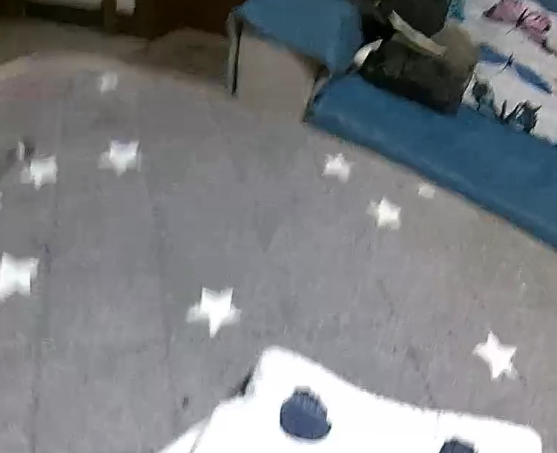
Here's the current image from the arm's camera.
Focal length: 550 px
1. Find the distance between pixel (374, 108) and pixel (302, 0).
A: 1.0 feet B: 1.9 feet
A
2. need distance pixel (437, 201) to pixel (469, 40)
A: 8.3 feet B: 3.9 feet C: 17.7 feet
B
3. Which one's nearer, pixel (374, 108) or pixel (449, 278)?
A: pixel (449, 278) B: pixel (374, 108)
A
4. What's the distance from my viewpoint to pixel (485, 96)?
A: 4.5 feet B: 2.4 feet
A
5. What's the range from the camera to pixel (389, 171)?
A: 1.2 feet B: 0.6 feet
A
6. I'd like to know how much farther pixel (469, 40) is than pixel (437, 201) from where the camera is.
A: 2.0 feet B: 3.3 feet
B
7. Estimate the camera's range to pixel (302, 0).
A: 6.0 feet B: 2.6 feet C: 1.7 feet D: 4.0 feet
D
